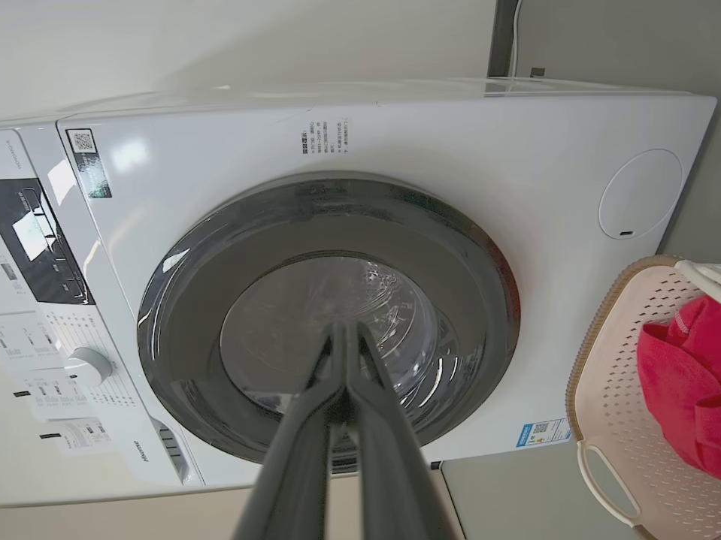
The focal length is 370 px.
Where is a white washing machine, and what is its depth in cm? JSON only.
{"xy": [437, 209], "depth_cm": 37.3}
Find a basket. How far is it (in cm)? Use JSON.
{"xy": [688, 505], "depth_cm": 38.7}
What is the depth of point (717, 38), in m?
0.39
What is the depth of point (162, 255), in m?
0.42
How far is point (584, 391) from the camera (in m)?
0.49
